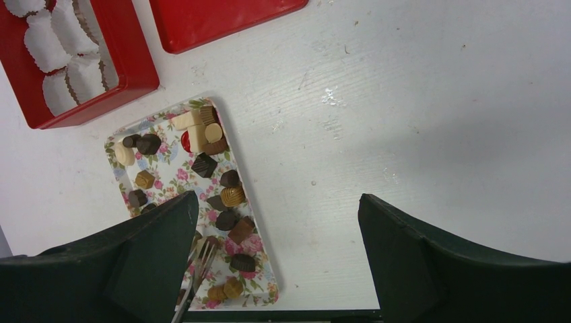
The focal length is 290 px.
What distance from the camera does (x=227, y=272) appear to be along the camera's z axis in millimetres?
431

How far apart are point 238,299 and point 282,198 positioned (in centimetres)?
17.5

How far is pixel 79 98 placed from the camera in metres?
0.43

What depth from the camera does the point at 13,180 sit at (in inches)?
22.25

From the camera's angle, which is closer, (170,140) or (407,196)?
(407,196)

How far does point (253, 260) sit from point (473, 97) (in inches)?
12.71

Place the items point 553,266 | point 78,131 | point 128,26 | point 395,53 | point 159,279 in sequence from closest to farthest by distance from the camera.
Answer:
point 553,266 < point 159,279 < point 395,53 < point 128,26 < point 78,131

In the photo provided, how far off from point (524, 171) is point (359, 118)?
16.7 cm

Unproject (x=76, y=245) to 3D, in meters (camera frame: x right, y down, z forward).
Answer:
(-0.057, 0.023, 0.079)

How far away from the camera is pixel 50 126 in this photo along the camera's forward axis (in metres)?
0.42

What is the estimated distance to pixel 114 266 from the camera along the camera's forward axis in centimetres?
7.6

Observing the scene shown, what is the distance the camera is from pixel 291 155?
361mm

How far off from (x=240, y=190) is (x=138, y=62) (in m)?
0.21

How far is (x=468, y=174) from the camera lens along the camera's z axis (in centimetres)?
30.0

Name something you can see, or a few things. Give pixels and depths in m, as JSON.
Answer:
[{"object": "floral tray", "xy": [259, 269], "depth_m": 0.410}]

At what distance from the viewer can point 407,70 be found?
0.980 feet

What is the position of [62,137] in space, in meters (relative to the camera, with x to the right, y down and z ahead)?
(-0.377, -0.040, 0.494)

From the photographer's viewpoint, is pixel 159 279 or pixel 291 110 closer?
pixel 159 279
